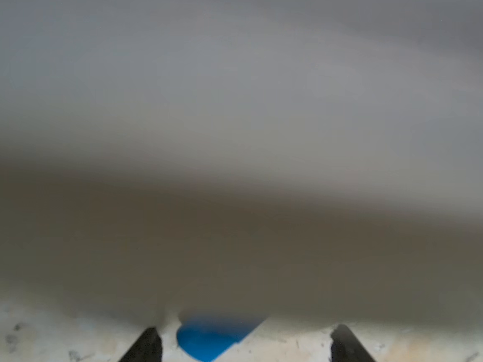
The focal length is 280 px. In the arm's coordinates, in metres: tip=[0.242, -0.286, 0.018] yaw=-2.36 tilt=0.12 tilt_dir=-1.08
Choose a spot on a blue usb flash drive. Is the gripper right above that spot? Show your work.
Blue usb flash drive: at (210, 340)
Where the gripper would land: (256, 322)
Offset right in the picture ≈ -0.016 m
Offset up in the picture ≈ -0.005 m
Picture right, in the arm's axes = (cos(yaw), sin(yaw)) = (cos(-2.36), sin(-2.36)) = (-0.710, -0.704)
Picture up, in the arm's axes = (-sin(yaw), cos(yaw)) = (0.704, -0.710)
Move = offset right * picture right + offset up * picture up = -0.016 * (-0.710, -0.704) + (-0.005) * (0.704, -0.710) = (0.008, 0.015) m
New position = tip + move = (0.242, -0.286) + (0.008, 0.015) = (0.250, -0.271) m
Length of the move = sqrt(0.008^2 + 0.015^2) = 0.017 m
Lined up (within 0.02 m)? 0.017 < 0.02, so yes
